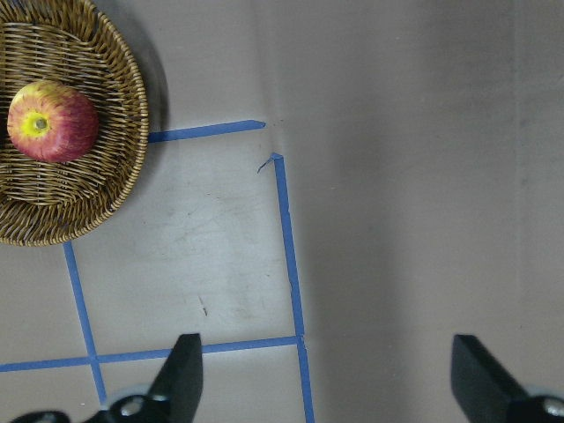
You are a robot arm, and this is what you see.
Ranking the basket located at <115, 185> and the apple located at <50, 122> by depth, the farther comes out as the basket.
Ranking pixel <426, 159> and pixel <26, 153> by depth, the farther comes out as pixel <426, 159>.
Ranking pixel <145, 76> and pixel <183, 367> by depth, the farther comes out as pixel <145, 76>.
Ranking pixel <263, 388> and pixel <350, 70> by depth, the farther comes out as pixel <263, 388>.
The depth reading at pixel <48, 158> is 354 millimeters.
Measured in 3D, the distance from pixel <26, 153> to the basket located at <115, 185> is 79 millimeters.
